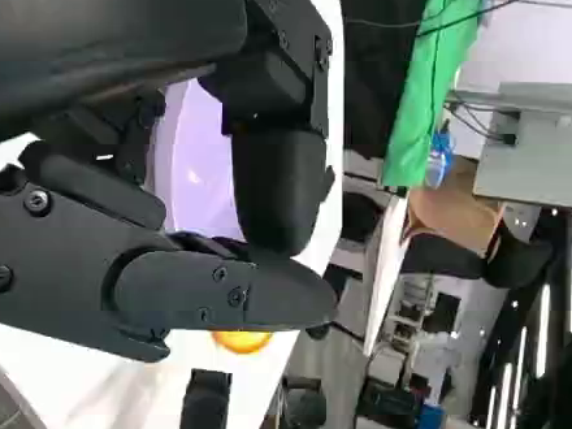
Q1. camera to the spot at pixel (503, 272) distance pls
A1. It's about 2147 millimetres away.

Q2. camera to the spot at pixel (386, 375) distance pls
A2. It's about 5435 millimetres away.

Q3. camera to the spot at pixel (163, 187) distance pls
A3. It's about 299 millimetres away.

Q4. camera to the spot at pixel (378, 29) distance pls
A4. It's about 819 millimetres away.

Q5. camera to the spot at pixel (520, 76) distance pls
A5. It's about 2110 millimetres away.

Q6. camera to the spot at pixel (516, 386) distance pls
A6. It's about 5158 millimetres away.

